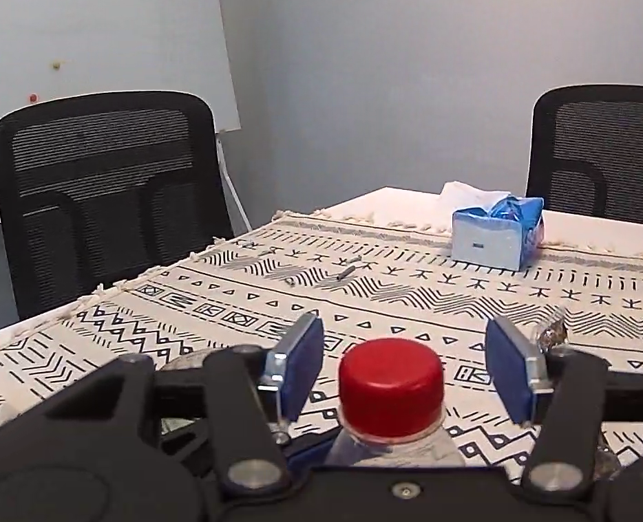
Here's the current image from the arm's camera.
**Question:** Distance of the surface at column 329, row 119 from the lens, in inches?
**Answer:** 84.0 in

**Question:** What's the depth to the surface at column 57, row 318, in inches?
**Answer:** 22.7 in

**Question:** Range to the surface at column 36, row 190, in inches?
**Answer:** 32.4 in

